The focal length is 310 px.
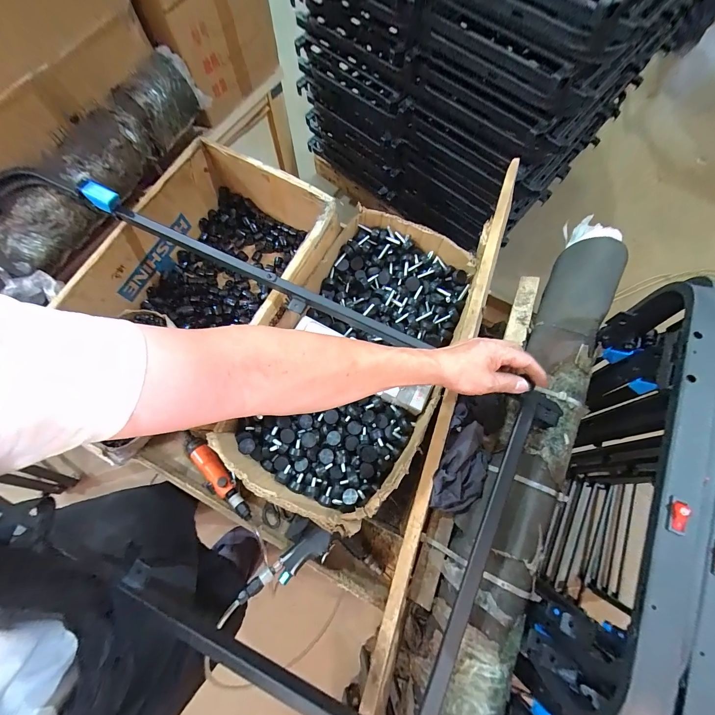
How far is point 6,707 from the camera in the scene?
0.218 metres

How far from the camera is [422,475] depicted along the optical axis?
48.5cm

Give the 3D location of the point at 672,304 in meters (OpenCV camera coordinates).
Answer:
(0.432, -0.073, 0.422)

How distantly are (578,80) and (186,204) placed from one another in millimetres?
969

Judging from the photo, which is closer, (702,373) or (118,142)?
(702,373)

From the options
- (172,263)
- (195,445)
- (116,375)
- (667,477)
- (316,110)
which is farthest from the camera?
(316,110)

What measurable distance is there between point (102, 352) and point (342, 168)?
1.715 metres

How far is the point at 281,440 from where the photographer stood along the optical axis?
0.583m

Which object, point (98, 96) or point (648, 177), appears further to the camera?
point (648, 177)

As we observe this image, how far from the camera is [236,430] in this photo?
594 mm

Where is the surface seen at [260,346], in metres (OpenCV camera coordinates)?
(-0.098, -0.011, 0.310)

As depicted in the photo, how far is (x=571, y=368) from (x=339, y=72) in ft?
4.767

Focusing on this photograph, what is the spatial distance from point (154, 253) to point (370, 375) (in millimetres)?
617

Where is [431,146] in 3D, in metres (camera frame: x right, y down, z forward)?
(0.272, -0.772, 1.124)

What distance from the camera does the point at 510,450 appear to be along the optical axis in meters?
0.452

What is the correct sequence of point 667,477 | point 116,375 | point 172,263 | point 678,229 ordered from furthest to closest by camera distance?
point 678,229 > point 172,263 > point 667,477 > point 116,375

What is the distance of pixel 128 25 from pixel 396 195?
957mm

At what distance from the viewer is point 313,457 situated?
59.2 centimetres

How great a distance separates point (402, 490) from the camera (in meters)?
0.637

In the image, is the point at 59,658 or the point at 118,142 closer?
the point at 59,658

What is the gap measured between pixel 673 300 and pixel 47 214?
42.60 inches

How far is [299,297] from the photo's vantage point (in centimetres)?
52.4

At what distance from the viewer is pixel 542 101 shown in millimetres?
773
